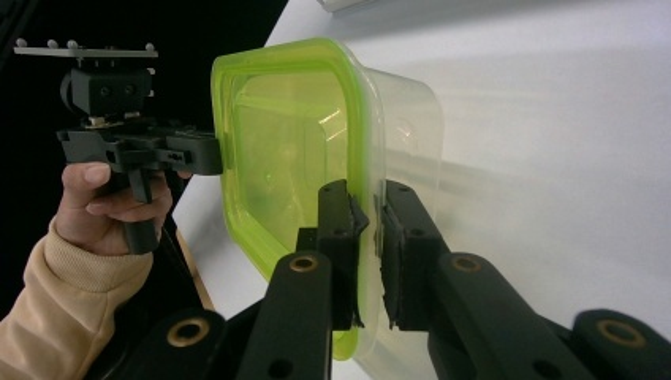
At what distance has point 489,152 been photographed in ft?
0.51

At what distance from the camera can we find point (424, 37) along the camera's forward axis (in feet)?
0.72

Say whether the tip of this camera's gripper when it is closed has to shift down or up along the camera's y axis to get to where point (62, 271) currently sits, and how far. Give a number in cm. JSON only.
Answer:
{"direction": "down", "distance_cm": 7.0}

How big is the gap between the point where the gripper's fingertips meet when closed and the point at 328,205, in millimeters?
24

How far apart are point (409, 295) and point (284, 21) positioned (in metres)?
0.44

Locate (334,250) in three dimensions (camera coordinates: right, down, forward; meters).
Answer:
(0.000, 0.013, 0.074)

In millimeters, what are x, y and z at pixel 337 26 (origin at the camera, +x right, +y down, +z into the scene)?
(3, -152, 318)

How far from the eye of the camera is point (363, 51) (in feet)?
0.88

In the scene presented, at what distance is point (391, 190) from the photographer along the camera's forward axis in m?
0.10

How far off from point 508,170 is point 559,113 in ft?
0.10

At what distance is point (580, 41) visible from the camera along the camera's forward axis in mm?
142

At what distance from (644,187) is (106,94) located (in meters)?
0.32

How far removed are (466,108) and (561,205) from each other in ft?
0.23

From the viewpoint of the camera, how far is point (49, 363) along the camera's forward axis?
34.1cm

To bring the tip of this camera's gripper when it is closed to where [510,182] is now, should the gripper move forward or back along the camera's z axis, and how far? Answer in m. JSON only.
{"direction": "forward", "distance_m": 0.030}

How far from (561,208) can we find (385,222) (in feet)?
0.26

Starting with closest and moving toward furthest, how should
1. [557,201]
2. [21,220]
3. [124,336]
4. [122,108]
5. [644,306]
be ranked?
[644,306] → [557,201] → [122,108] → [124,336] → [21,220]

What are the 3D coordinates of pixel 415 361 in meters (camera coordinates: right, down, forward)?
(0.034, 0.072, 0.144)

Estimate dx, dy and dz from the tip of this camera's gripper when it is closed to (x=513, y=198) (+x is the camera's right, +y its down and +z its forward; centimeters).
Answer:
(6.4, -0.3, 2.7)

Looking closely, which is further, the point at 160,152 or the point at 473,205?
the point at 160,152

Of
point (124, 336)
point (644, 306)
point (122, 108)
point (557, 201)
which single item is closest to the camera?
point (644, 306)

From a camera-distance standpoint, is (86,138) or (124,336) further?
(124,336)

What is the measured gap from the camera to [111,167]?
0.763 feet

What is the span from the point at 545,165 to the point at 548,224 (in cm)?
2.4

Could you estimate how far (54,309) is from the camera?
0.33 meters

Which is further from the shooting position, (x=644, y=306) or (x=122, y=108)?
(x=122, y=108)

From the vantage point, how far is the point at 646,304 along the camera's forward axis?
0.325 ft
